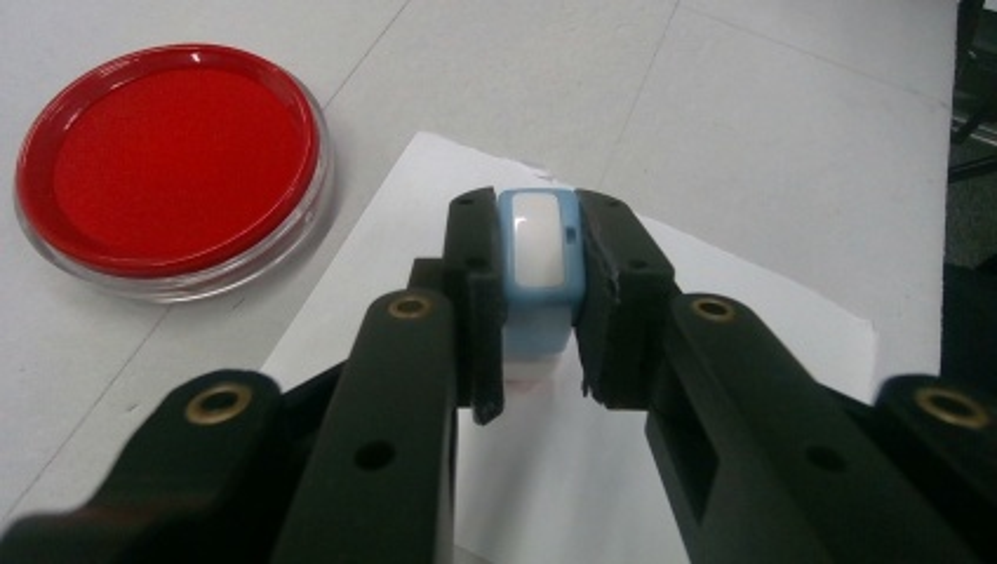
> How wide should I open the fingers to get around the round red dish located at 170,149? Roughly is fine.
7 cm
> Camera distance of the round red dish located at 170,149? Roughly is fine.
14 cm
